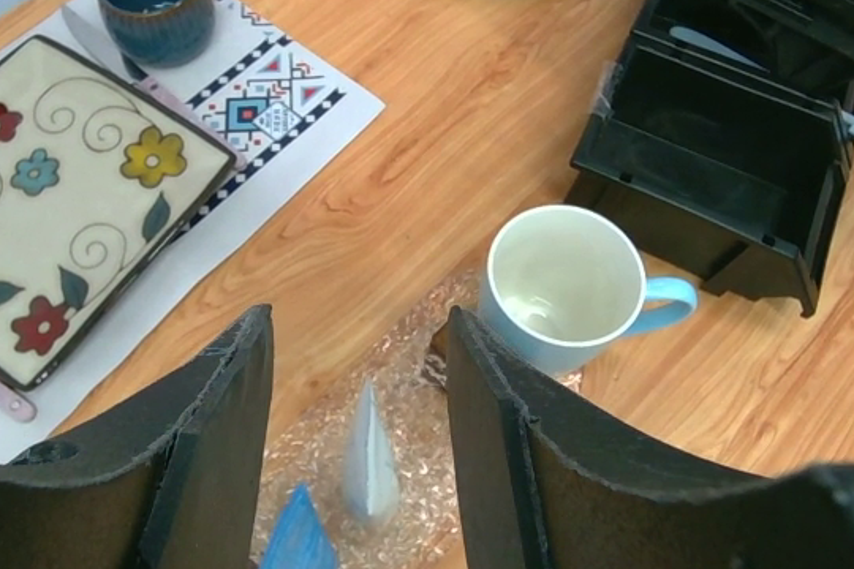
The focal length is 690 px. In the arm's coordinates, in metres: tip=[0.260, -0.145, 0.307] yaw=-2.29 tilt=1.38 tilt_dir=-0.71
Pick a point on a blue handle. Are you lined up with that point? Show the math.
Blue handle: at (666, 288)
Spot straight below the gripper: (373, 441)
Gap right in the image ~ 0.154 m
Gap up in the image ~ 0.095 m
Image right, in the arm's axes = (cos(yaw), sin(yaw)) = (cos(-2.29), sin(-2.29)) = (-0.659, -0.752)
Image up, in the arm's axes = (-sin(yaw), cos(yaw)) = (0.752, -0.659)
Move = gap right * image right + gap up * image up = 0.154 * (-0.659, -0.752) + 0.095 * (0.752, -0.659) = (-0.030, -0.178) m
Target = tip + move = (0.260, -0.145) + (-0.030, -0.178) = (0.230, -0.323) m
Distance to move = sqrt((-0.030)**2 + (-0.178)**2) = 0.181 m
Lined up (within 0.02 m)? 0.181 >= 0.02, so no
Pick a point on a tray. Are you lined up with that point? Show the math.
Tray: at (10, 217)
Spot straight below the gripper: (373, 441)
Gap right in the image ~ -0.261 m
Gap up in the image ~ 0.182 m
Image right, in the arm's axes = (cos(yaw), sin(yaw)) = (cos(-2.29), sin(-2.29)) = (-0.659, -0.752)
Image up, in the arm's axes = (-sin(yaw), cos(yaw)) = (0.752, -0.659)
Move = gap right * image right + gap up * image up = -0.261 * (-0.659, -0.752) + 0.182 * (0.752, -0.659) = (0.309, 0.076) m
Target = tip + move = (0.260, -0.145) + (0.309, 0.076) = (0.569, -0.069) m
Distance to move = sqrt(0.309**2 + 0.076**2) = 0.318 m
Lined up (within 0.02 m)? 0.318 >= 0.02, so no
